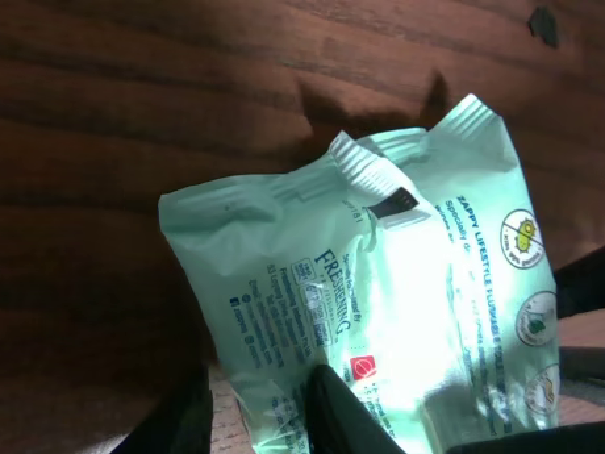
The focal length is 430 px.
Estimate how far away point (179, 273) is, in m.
0.092
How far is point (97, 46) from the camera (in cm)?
7.9
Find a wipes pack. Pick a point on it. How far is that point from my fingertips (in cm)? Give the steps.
Where the fingertips would meet: at (250, 388), depth: about 9.5 cm
Wipes pack: at (363, 258), depth: about 8.9 cm
Forward = object depth - fingertip depth = 8.9 - 9.5 = -0.6 cm
Right of the fingertips: about 2.4 cm
Down from the fingertips: about -2.9 cm
Straight-line distance = sqrt(forward^2 + right^2 + down^2) = sqrt((-0.6)^2 + 2.4^2 + (-2.9)^2) = 3.8 cm
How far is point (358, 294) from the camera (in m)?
0.091
